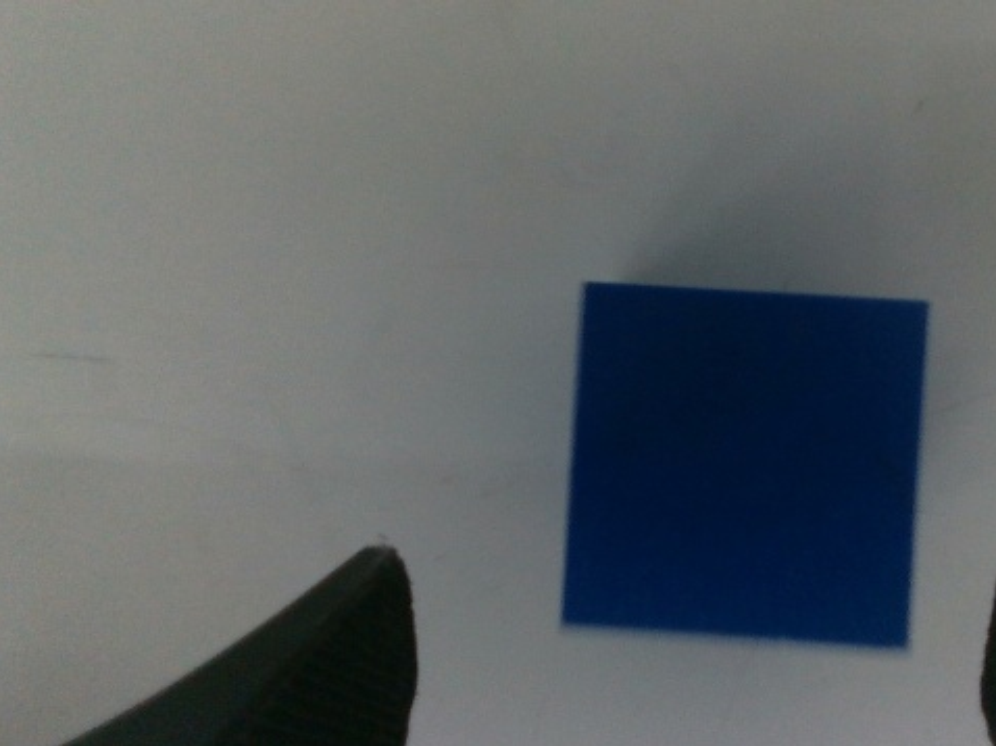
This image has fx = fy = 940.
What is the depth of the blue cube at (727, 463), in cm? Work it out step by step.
True span ≈ 5.1 cm
Edges: (572, 454), (918, 476)
Span in the image = sqrt((918 - 572)^2 + (476 - 454)^2) = 347 px
Distance = focal length * true span / span in the image = 940 * 5.1 / 347 = 13.8 cm
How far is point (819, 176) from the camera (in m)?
0.181
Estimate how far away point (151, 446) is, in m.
0.187
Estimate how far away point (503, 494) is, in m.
0.185
